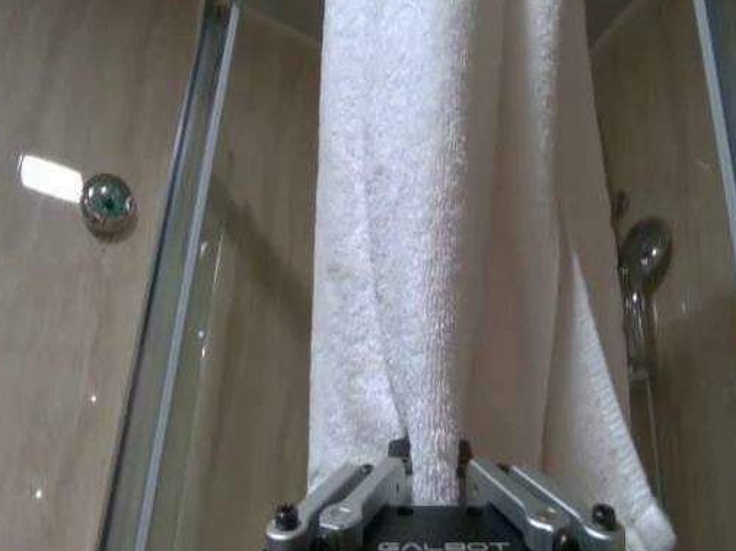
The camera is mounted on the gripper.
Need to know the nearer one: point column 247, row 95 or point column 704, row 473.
point column 704, row 473

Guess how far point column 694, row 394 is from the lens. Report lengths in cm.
76.2

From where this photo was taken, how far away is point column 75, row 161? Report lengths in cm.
95.1

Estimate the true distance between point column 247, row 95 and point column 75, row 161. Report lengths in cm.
34.4

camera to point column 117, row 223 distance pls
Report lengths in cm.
94.9

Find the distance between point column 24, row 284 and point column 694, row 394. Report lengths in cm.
119.0

